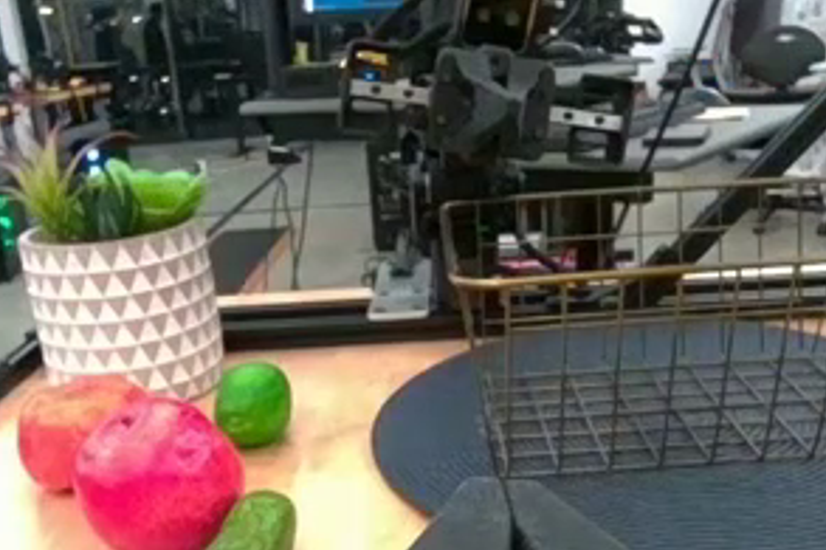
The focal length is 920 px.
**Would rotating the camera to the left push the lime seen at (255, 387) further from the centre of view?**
no

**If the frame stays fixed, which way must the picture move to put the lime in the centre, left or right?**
right

